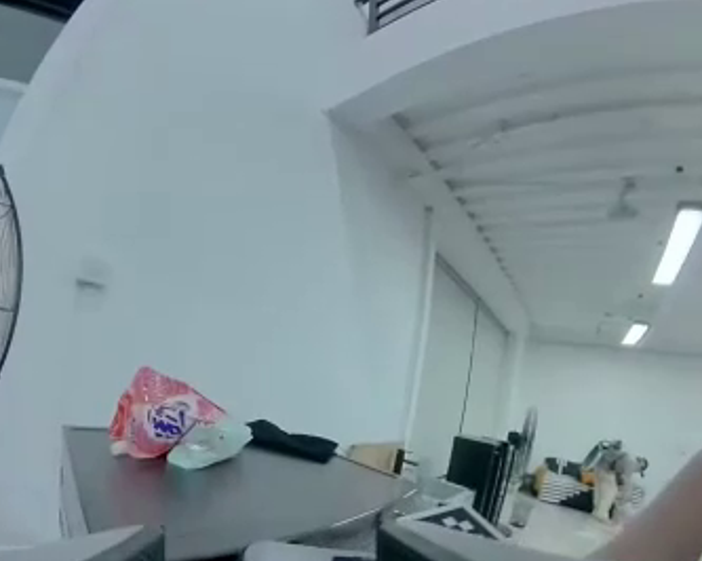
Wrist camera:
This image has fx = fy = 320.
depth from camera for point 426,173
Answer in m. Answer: It's 2.361 meters away.
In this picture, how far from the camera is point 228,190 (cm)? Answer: Maybe 116.3 centimeters.
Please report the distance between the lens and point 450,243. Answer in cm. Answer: I'd say 297.7 centimeters.
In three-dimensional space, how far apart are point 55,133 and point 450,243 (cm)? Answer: Somewhere around 285.6 centimeters.
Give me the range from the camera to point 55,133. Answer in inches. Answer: 27.1 inches or so.
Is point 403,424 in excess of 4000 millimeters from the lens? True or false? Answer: false
